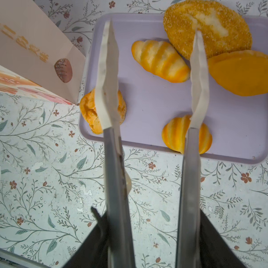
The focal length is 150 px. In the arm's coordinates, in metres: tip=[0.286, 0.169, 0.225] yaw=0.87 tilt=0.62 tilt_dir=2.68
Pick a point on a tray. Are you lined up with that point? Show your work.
Tray: pixel (243, 130)
Spot straight below the gripper: (170, 172)
Error right in the picture: about 0.141 m
Error up in the picture: about 0.076 m
Picture right, in the arm's axes = (cos(yaw), sin(yaw)) = (cos(0.87), sin(0.87)) = (0.645, 0.764)
Picture up, in the arm's axes = (-sin(yaw), cos(yaw)) = (-0.764, 0.645)
Move = error right * picture right + error up * picture up = 0.141 * (0.645, 0.764) + 0.076 * (-0.764, 0.645) = (0.033, 0.157) m
Goal = tip + move = (0.286, 0.169) + (0.033, 0.157) = (0.319, 0.326) m
Length of the move = sqrt(0.033^2 + 0.157^2) = 0.160 m
Lined up (within 0.02 m)? 0.160 >= 0.02, so no
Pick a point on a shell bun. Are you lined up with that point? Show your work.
Shell bun: pixel (174, 136)
Spot straight below the gripper: (170, 172)
Error right in the picture: about 0.009 m
Error up in the picture: about 0.062 m
Picture right, in the arm's axes = (cos(yaw), sin(yaw)) = (cos(0.87), sin(0.87)) = (0.645, 0.764)
Picture up, in the arm's axes = (-sin(yaw), cos(yaw)) = (-0.764, 0.645)
Move = error right * picture right + error up * picture up = 0.009 * (0.645, 0.764) + 0.062 * (-0.764, 0.645) = (-0.042, 0.047) m
Goal = tip + move = (0.286, 0.169) + (-0.042, 0.047) = (0.244, 0.216) m
Length of the move = sqrt((-0.042)^2 + 0.047^2) = 0.063 m
Lined up (within 0.02 m)? 0.063 >= 0.02, so no
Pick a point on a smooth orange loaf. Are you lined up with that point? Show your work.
Smooth orange loaf: pixel (248, 73)
Spot straight below the gripper: (170, 172)
Error right in the picture: about 0.133 m
Error up in the picture: about 0.158 m
Picture right, in the arm's axes = (cos(yaw), sin(yaw)) = (cos(0.87), sin(0.87)) = (0.645, 0.764)
Picture up, in the arm's axes = (-sin(yaw), cos(yaw)) = (-0.764, 0.645)
Move = error right * picture right + error up * picture up = 0.133 * (0.645, 0.764) + 0.158 * (-0.764, 0.645) = (-0.035, 0.204) m
Goal = tip + move = (0.286, 0.169) + (-0.035, 0.204) = (0.251, 0.373) m
Length of the move = sqrt((-0.035)^2 + 0.204^2) = 0.207 m
Lined up (within 0.02 m)? 0.207 >= 0.02, so no
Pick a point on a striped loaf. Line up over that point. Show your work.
Striped loaf: pixel (159, 61)
Spot straight below the gripper: (170, 172)
Error right in the picture: about -0.014 m
Error up in the picture: about 0.199 m
Picture right, in the arm's axes = (cos(yaw), sin(yaw)) = (cos(0.87), sin(0.87)) = (0.645, 0.764)
Picture up, in the arm's axes = (-sin(yaw), cos(yaw)) = (-0.764, 0.645)
Move = error right * picture right + error up * picture up = -0.014 * (0.645, 0.764) + 0.199 * (-0.764, 0.645) = (-0.161, 0.118) m
Goal = tip + move = (0.286, 0.169) + (-0.161, 0.118) = (0.125, 0.287) m
Length of the move = sqrt((-0.161)^2 + 0.118^2) = 0.200 m
Lined up before the move (within 0.02 m)? 0.200 >= 0.02, so no
